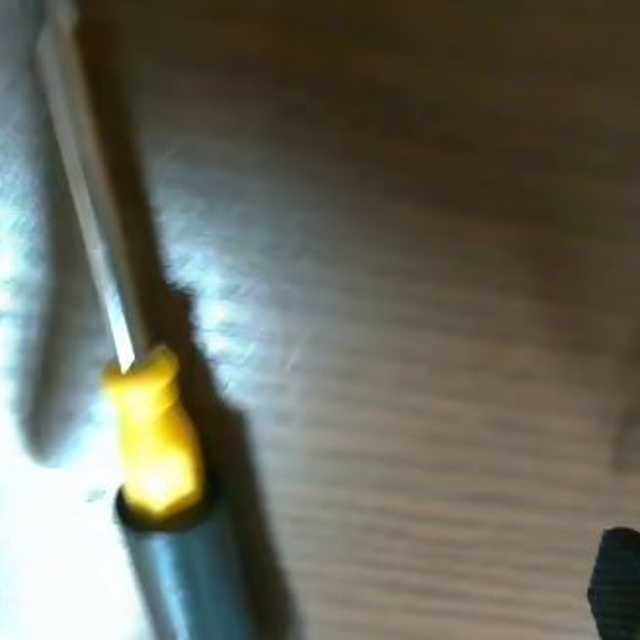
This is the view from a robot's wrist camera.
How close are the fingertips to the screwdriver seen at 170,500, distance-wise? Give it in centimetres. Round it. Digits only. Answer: 2
